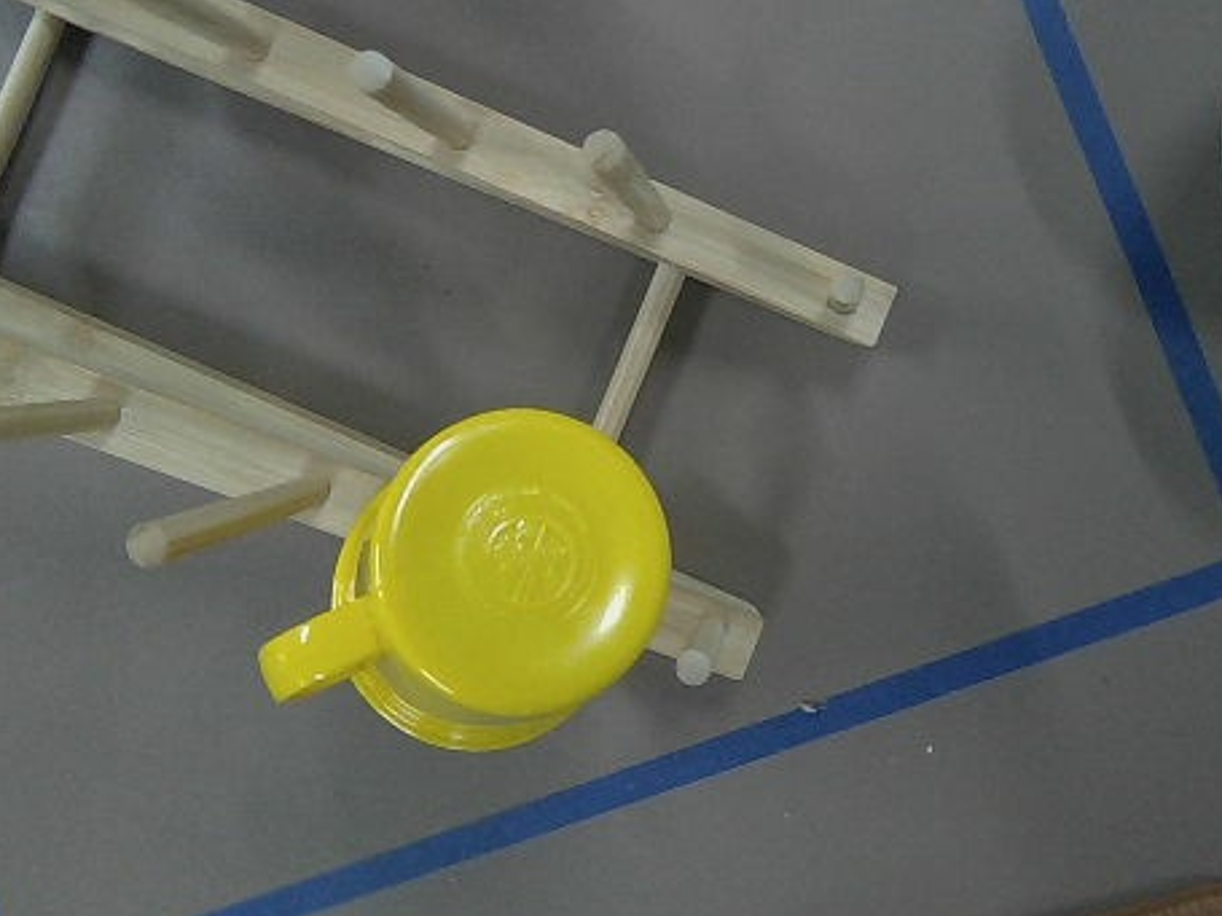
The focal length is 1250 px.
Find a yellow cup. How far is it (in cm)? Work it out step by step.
Position in the image: (506, 576)
Opposite edges: (366, 512), (605, 689)
Size in the image = sqrt((605 - 366)**2 + (689 - 512)**2) = 297 px
Physical size ~ 6.4 cm
Depth = focal length * physical size / size in the image = 1250 * 6.4 / 297 = 26.9 cm
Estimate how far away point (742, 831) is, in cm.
36.4
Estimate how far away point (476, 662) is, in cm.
26.0
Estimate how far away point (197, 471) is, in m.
0.33
